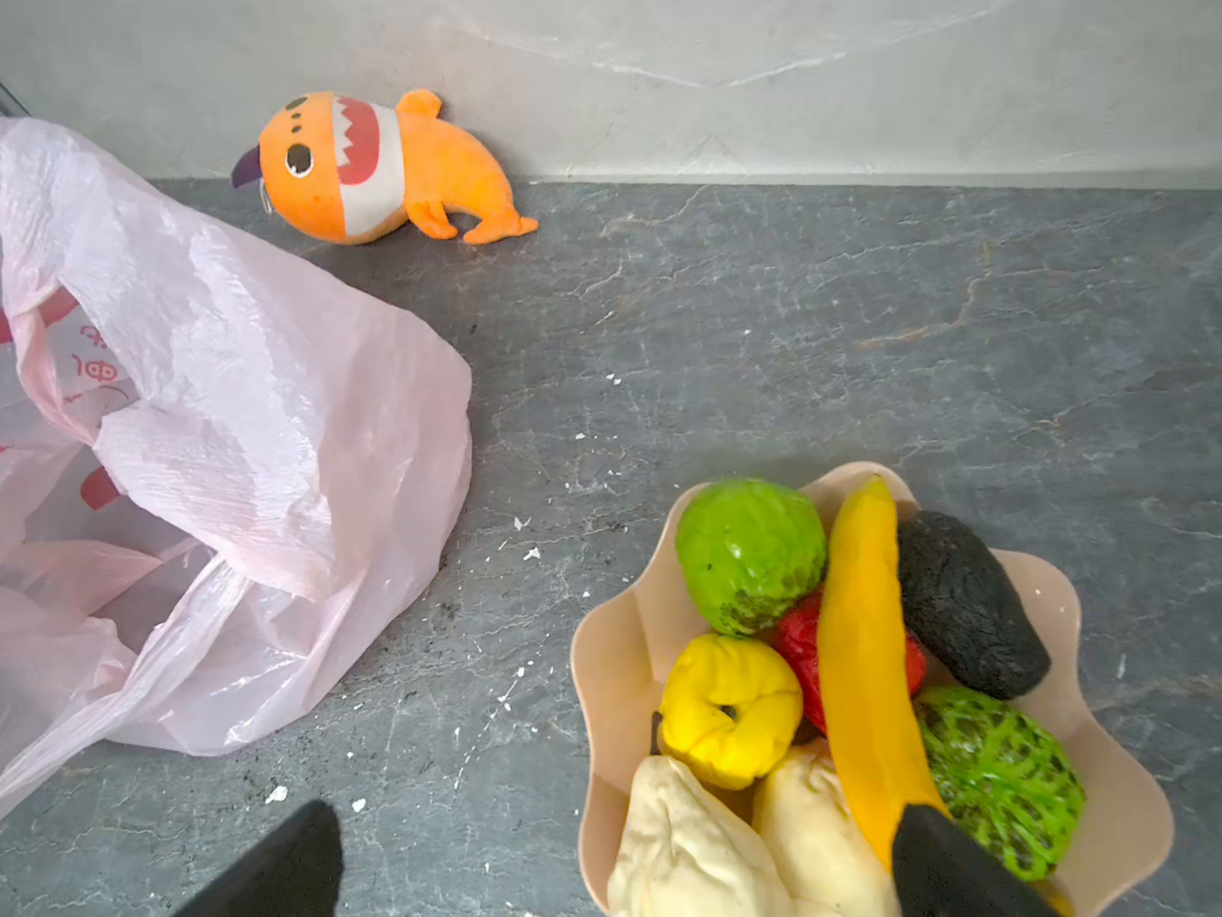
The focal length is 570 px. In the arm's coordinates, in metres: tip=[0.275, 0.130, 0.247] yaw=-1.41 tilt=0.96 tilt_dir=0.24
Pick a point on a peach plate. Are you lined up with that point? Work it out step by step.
Peach plate: at (636, 632)
Going straight down, the gripper lands at: (669, 831)
Error right in the image ≈ -0.018 m
Error up in the image ≈ 0.087 m
Image right, in the arm's axes = (cos(yaw), sin(yaw)) = (cos(-1.41), sin(-1.41)) = (0.160, -0.987)
Image up, in the arm's axes = (-sin(yaw), cos(yaw)) = (0.987, 0.160)
Move = error right · image right + error up · image up = -0.018 · (0.160, -0.987) + 0.087 · (0.987, 0.160) = (0.083, 0.032) m
New position = tip + move = (0.275, 0.130) + (0.083, 0.032) = (0.358, 0.162) m
Distance to move = √(0.083² + 0.032²) = 0.089 m
Lined up (within 0.02 m)? 0.089 ≥ 0.02, so no
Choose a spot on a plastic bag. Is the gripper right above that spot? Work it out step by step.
Plastic bag: at (157, 437)
Going straight down, the gripper lands at: (669, 831)
Error right in the image ≈ -0.192 m
Error up in the image ≈ 0.123 m
Image right, in the arm's axes = (cos(yaw), sin(yaw)) = (cos(-1.41), sin(-1.41)) = (0.160, -0.987)
Image up, in the arm's axes = (-sin(yaw), cos(yaw)) = (0.987, 0.160)
Move = error right · image right + error up · image up = -0.192 · (0.160, -0.987) + 0.123 · (0.987, 0.160) = (0.091, 0.209) m
New position = tip + move = (0.275, 0.130) + (0.091, 0.209) = (0.366, 0.339) m
Distance to move = √(0.091² + 0.209²) = 0.228 m
Lined up (within 0.02 m)? 0.228 ≥ 0.02, so no
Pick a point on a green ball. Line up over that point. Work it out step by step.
Green ball: at (749, 543)
Going straight down, the gripper lands at: (669, 831)
Error right in the image ≈ 0.040 m
Error up in the image ≈ 0.108 m
Image right, in the arm's axes = (cos(yaw), sin(yaw)) = (cos(-1.41), sin(-1.41)) = (0.160, -0.987)
Image up, in the arm's axes = (-sin(yaw), cos(yaw)) = (0.987, 0.160)
Move = error right · image right + error up · image up = 0.040 · (0.160, -0.987) + 0.108 · (0.987, 0.160) = (0.113, -0.022) m
New position = tip + move = (0.275, 0.130) + (0.113, -0.022) = (0.388, 0.108) m
Distance to move = √(0.113² + (-0.022)²) = 0.115 m
Lined up before moving (within 0.02 m)? 0.115 ≥ 0.02, so no
